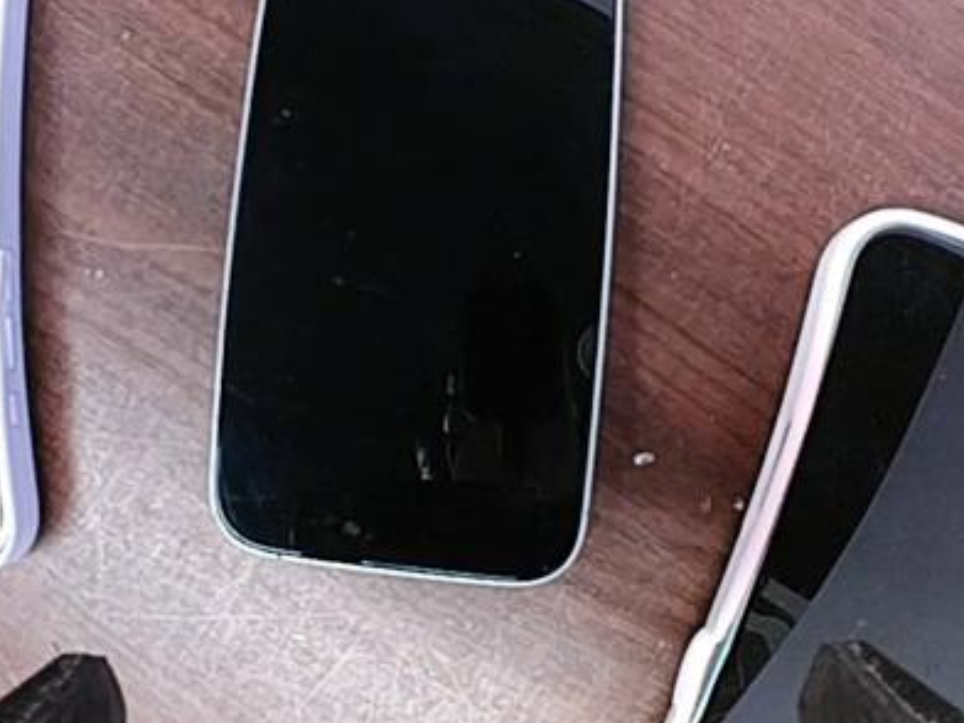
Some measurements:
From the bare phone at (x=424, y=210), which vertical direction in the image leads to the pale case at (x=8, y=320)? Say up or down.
down

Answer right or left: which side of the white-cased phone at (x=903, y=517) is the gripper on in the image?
left

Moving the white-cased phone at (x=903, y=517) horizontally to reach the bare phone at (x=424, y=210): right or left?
left

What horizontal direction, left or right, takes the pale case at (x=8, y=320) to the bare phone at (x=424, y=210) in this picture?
right

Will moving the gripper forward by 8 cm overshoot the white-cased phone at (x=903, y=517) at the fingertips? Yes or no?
yes

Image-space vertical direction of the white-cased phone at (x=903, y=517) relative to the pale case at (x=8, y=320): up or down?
down

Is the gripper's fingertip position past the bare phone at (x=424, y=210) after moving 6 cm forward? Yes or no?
no

